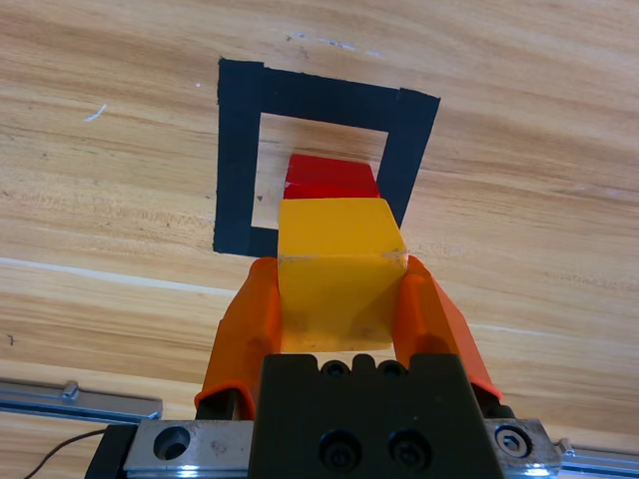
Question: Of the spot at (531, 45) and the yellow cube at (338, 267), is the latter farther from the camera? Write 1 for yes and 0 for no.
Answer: 0

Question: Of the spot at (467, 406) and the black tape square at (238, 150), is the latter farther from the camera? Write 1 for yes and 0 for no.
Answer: 1

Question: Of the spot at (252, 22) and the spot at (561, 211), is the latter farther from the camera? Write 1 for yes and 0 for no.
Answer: 1

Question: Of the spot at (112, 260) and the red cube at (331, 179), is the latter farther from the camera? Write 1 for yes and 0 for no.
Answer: 0

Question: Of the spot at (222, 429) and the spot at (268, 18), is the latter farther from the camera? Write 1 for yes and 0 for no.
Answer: 1

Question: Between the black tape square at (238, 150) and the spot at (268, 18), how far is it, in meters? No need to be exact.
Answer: 0.06 m

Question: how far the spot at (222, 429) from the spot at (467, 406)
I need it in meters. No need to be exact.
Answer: 0.05 m

